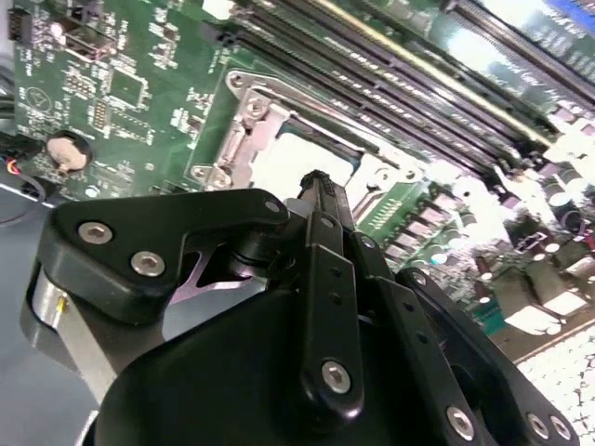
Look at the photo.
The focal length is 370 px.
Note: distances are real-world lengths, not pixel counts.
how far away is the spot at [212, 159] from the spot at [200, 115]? Roughly 2.4 cm.
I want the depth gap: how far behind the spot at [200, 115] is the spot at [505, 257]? Roughly 3.7 cm.
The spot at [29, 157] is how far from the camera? Roughly 19.3 cm.
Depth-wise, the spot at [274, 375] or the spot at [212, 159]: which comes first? The spot at [274, 375].
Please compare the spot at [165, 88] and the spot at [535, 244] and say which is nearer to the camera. The spot at [165, 88].
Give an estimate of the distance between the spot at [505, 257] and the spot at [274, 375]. Roughly 19.3 cm.
